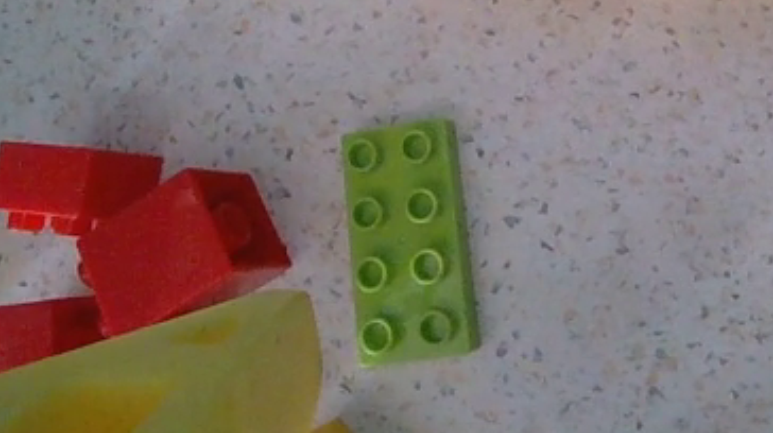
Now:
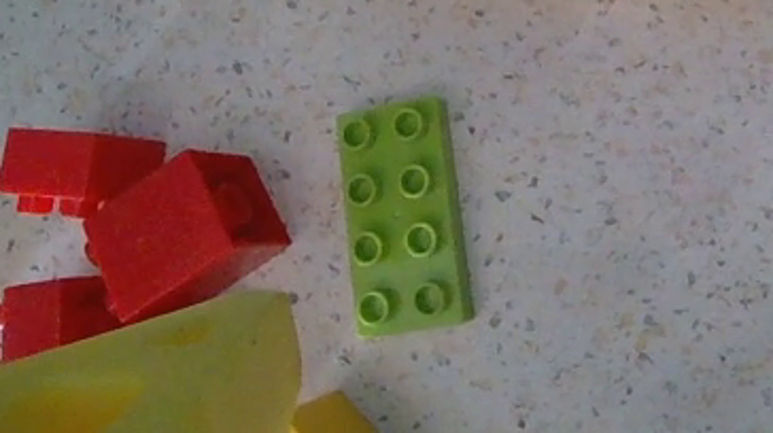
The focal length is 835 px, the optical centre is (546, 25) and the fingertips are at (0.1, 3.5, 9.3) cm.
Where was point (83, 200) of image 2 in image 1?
[77, 217]
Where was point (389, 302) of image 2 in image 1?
[393, 330]
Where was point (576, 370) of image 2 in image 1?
[585, 403]
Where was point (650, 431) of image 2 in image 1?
out of view
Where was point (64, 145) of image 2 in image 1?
[58, 160]
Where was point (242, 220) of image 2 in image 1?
[241, 241]
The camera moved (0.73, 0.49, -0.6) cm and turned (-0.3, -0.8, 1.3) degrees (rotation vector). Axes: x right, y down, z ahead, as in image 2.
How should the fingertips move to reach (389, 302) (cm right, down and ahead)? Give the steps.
Same point in image 1: (393, 330)
Lens distortion: small
Without the rotation = (393, 330) rotated by (0.3, 0.8, -1.3) degrees = (412, 328)
Parallax in y = 328 - 302 = 26 px
Pixels from centre = 328 - 25 = 303 px
Depth = (focal length * move down - pixels from centre * move ahead) / parallax = (835 * 0.49 - 303 * (-0.6)) / 26 = (409.15 - (-181.8)) / 26 = 590.95 / 26 = 22.7 cm
Right of the camera = (x - centre x) * depth / focal length = (389 - 546) * 22.7 / 835 = -4.3 cm
Down from the camera = (y - centre y) * depth / focal length = (302 - 25) * 22.7 / 835 = 7.5 cm
From the fingertips = (right, down, depth) - fingertips = (-4.3, 7.5, 22.7) - (0.1, 3.5, 9.3) = (-4.4, 4.0, 13.4) cm
If I closed now, would that point be between the fingertips? no
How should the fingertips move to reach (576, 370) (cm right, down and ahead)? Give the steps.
Same point in image 1: (585, 403)
Lens distortion: small
Without the rotation = (585, 403) rotated by (0.3, 0.8, -1.3) degrees = (605, 397)
Parallax in x = 605 - 576 = 29 px
Pixels from centre = 605 - 546 = 59 px
Depth = (focal length * move right - pixels from centre * move ahead) / parallax = (835 * 0.73 - 59 * (-0.6)) / 29 = (609.55 - (-35.4)) / 29 = 644.95 / 29 = 22.2 cm
Right of the camera = (x - centre x) * depth / focal length = (576 - 546) * 22.2 / 835 = 0.8 cm
Down from the camera = (y - centre y) * depth / focal length = (370 - 25) * 22.2 / 835 = 9.2 cm
From the fingertips = (right, down, depth) - fingertips = (0.8, 9.2, 22.2) - (0.1, 3.5, 9.3) = (0.7, 5.7, 12.9) cm
If I closed now, would that point be between the fingertips? no
